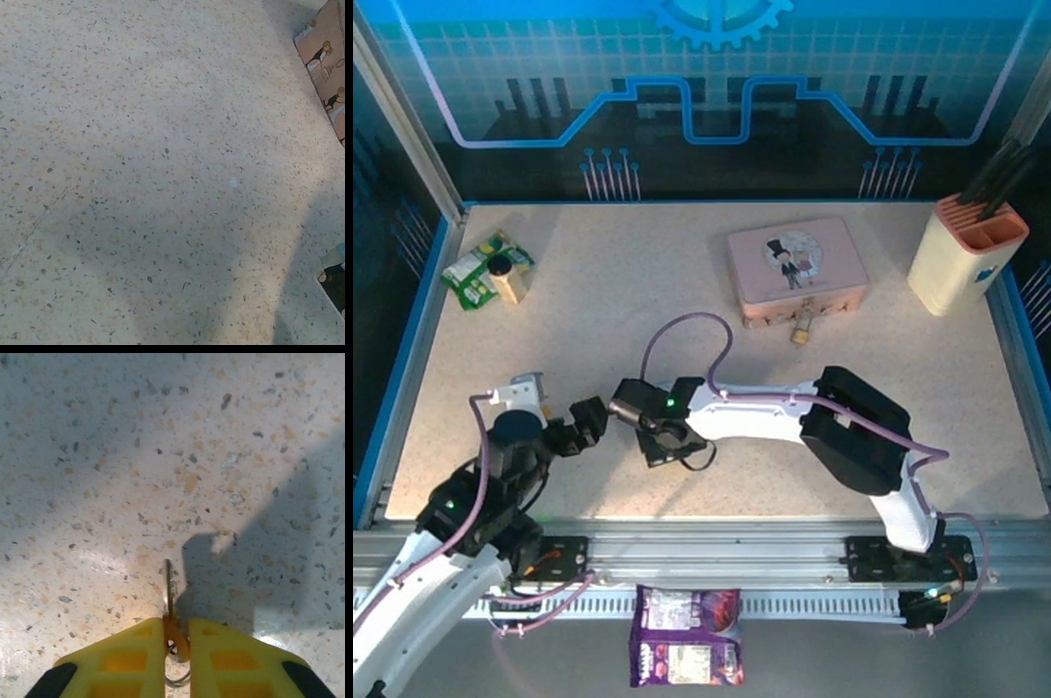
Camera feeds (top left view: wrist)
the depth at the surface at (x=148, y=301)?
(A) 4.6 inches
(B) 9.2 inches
(B) 9.2 inches
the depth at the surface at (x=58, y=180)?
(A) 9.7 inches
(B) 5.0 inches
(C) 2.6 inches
(A) 9.7 inches
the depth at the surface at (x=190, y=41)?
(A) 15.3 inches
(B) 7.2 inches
(A) 15.3 inches
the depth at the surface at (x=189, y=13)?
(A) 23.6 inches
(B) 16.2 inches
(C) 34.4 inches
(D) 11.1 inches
(B) 16.2 inches
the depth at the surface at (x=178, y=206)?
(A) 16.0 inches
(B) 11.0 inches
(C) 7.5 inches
(B) 11.0 inches
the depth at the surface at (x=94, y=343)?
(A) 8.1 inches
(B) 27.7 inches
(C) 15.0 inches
(A) 8.1 inches
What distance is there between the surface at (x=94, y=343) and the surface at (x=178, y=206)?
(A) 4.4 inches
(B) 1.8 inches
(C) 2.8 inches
(A) 4.4 inches
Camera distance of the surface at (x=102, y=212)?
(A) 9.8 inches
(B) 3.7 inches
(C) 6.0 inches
(A) 9.8 inches
